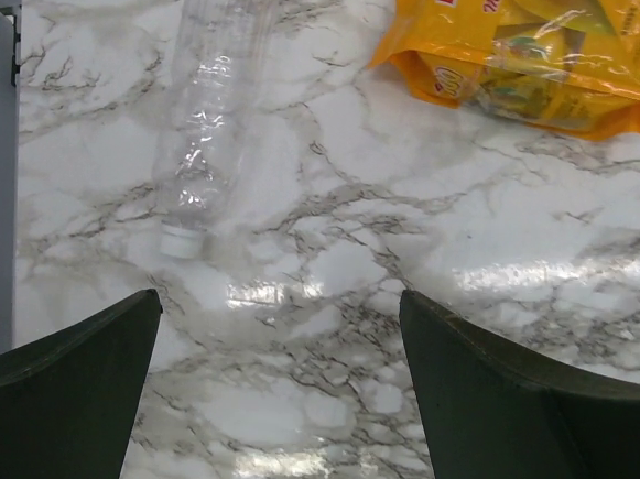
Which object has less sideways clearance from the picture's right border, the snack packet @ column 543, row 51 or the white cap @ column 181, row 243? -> the snack packet
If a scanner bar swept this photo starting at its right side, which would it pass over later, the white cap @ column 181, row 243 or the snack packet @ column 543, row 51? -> the white cap
